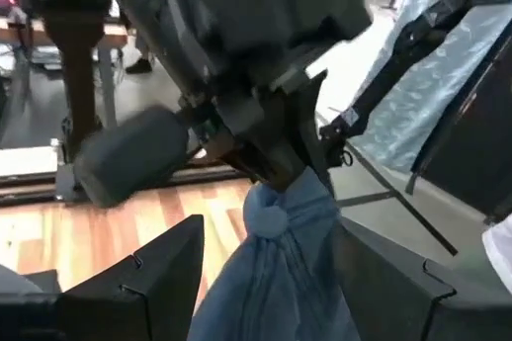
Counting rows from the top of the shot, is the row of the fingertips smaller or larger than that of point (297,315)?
smaller
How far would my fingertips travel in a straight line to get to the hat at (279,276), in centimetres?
7.3 centimetres
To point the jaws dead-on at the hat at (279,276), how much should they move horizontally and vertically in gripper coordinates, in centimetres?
1.0 centimetres to the right, then 5.3 centimetres down
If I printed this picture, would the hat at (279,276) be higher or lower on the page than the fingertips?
lower
